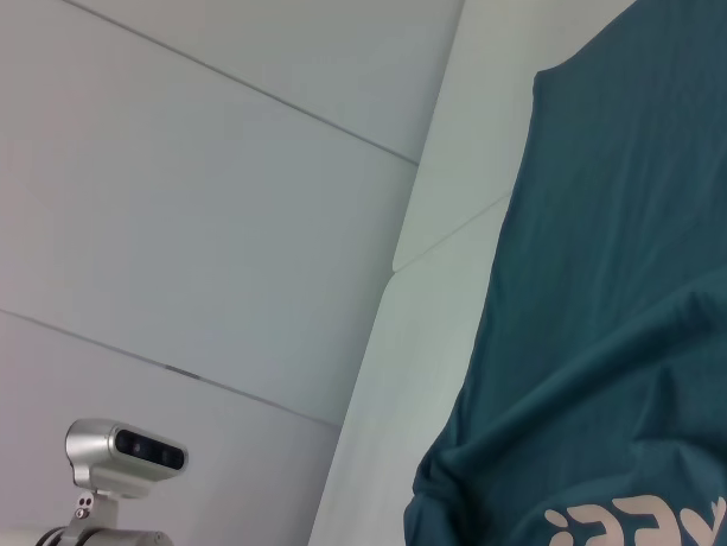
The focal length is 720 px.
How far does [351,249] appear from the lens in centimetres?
101.2

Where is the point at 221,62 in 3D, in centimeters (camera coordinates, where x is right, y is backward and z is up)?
(-19.7, -100.1, 29.1)

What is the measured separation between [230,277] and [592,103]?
0.539m

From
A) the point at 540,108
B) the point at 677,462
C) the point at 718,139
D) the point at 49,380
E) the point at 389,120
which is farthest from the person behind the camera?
the point at 389,120

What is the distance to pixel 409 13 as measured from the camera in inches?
43.99

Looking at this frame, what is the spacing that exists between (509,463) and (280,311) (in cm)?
53.9

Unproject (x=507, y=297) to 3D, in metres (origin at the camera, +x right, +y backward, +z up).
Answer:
(0.116, -0.581, -0.020)

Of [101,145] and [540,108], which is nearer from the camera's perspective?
[540,108]

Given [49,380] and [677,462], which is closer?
[677,462]

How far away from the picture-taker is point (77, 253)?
89.3 centimetres

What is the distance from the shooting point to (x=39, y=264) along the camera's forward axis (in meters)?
0.877

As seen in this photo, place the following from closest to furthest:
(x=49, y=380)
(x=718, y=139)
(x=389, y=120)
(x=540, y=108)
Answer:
(x=718, y=139) → (x=540, y=108) → (x=49, y=380) → (x=389, y=120)

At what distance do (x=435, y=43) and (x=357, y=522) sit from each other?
733 millimetres

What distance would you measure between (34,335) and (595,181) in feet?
2.190

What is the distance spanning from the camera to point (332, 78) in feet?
3.455

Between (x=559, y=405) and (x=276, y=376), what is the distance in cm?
56.2

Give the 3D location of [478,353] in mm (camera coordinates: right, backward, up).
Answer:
(95, -591, -66)

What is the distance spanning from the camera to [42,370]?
0.855 metres

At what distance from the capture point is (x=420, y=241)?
0.900 meters

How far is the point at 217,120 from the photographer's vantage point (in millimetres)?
984

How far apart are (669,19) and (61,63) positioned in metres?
0.737

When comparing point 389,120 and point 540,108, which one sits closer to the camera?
point 540,108

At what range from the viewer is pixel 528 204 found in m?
0.606
